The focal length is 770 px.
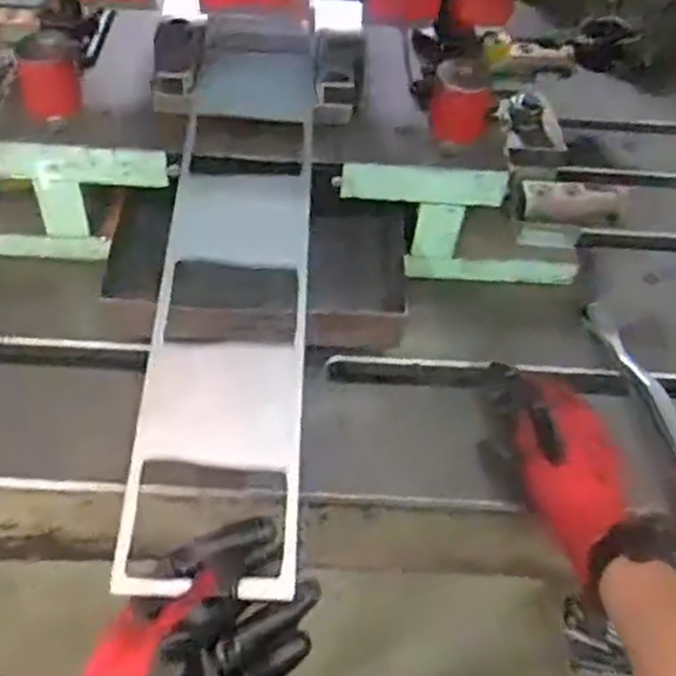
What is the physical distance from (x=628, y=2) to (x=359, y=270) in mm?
618

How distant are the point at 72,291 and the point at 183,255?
24.3 cm

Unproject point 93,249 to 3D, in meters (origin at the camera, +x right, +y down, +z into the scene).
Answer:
(-0.232, -0.086, 0.724)

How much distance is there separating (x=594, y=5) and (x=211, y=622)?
0.91 m

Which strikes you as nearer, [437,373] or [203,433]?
[203,433]

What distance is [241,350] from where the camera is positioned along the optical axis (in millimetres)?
480

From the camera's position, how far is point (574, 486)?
579mm

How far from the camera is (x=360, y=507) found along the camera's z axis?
2.127ft

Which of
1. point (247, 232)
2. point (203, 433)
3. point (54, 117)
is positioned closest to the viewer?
point (203, 433)

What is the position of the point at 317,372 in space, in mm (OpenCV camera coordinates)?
(-18, 27, 694)

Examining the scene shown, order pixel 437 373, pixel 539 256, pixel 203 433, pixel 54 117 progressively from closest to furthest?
pixel 203 433 < pixel 54 117 < pixel 437 373 < pixel 539 256

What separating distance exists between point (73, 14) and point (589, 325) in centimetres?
55.8

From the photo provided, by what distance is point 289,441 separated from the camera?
0.47 meters

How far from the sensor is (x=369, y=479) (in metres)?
0.69

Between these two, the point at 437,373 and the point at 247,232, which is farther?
the point at 437,373

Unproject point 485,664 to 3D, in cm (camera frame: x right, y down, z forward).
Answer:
(23.6, 51.4, 133.8)

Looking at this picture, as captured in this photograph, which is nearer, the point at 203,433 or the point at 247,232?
the point at 203,433

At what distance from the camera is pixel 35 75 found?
60.4 cm

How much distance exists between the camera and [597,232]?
759 millimetres

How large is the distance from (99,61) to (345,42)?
226 mm

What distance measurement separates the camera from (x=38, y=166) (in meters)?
0.64

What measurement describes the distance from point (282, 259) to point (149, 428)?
14.1cm

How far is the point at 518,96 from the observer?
78.7 centimetres
